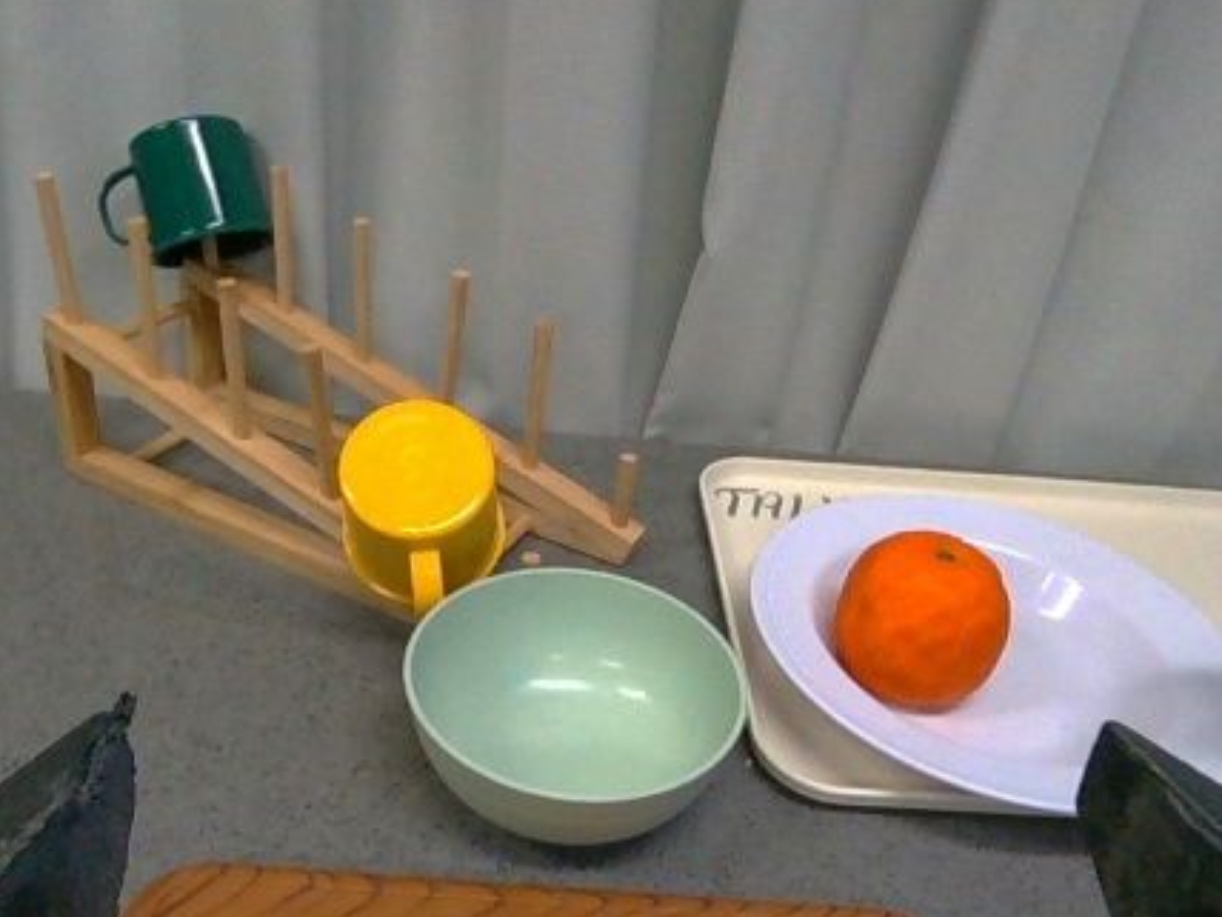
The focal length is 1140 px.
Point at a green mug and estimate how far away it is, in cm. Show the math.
Location: (198, 187)
Edges: (97, 200), (267, 183)
Size in pixels = sqrt((267 - 97)^2 + (200 - 183)^2) = 171 px
Real size: about 10.5 cm
Depth = focal length * real size / size in pixels = 1140 * 10.5 / 171 = 70.0 cm
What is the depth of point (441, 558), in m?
0.492
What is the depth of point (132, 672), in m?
0.528
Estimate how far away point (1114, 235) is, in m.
0.654
